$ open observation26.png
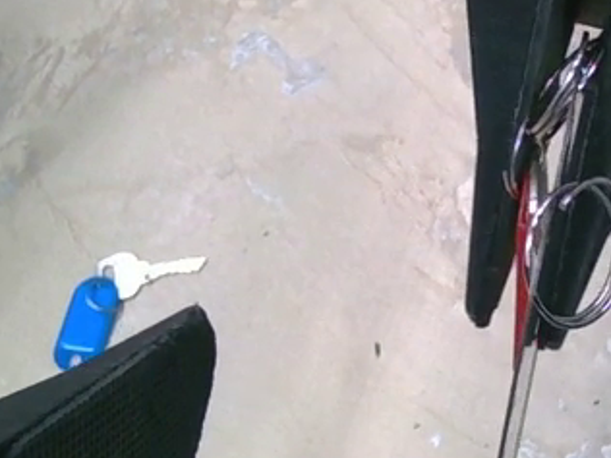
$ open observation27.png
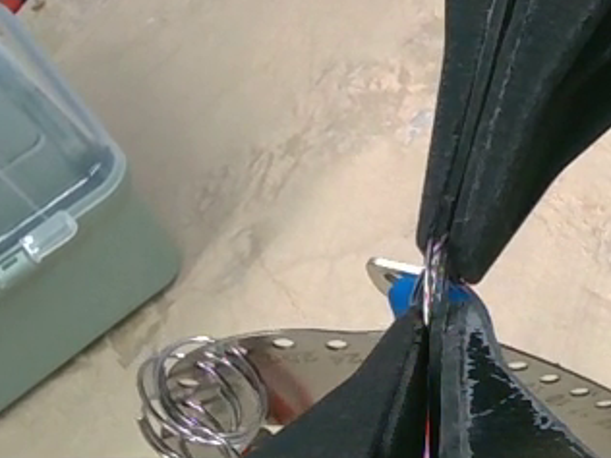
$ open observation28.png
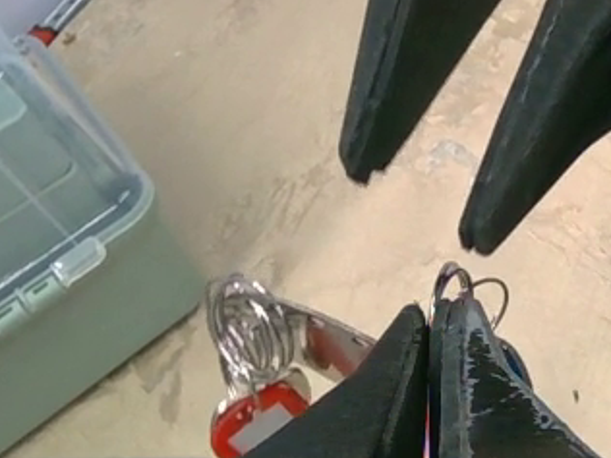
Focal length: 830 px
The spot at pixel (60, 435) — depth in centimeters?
about 54.6 centimeters
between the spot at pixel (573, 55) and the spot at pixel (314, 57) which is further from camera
the spot at pixel (314, 57)
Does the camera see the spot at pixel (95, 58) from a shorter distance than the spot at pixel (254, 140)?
no
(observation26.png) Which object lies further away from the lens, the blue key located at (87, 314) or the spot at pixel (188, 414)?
the blue key located at (87, 314)
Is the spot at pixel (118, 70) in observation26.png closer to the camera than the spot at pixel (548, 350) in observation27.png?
no
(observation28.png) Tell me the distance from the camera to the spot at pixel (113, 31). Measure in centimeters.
about 79.8 centimeters
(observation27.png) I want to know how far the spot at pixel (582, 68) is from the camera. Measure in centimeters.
about 13.1 centimeters
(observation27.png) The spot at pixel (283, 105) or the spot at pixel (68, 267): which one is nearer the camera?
the spot at pixel (68, 267)
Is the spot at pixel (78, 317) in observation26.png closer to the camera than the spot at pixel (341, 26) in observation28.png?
yes
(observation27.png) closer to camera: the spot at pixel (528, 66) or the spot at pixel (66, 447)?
the spot at pixel (528, 66)
